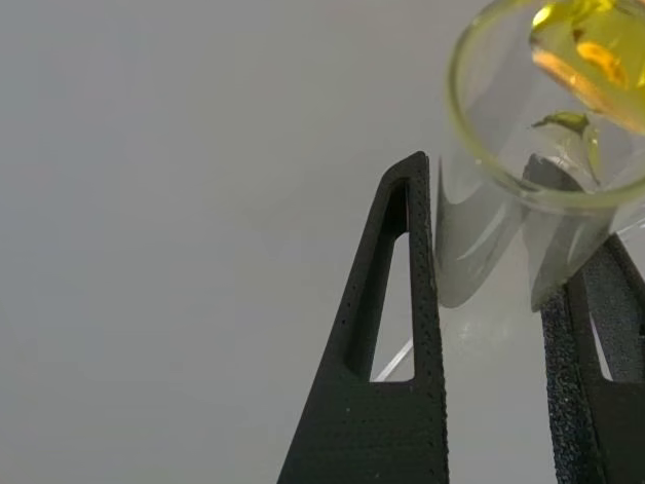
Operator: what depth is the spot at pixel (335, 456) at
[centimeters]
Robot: 7.6
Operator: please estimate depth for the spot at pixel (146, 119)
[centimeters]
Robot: 43.4
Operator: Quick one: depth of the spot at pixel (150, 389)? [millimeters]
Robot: 451
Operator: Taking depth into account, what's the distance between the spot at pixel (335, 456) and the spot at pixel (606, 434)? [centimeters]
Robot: 3.1
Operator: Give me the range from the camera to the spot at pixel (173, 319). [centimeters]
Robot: 44.3
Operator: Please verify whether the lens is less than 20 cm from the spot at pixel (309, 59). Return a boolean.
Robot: false
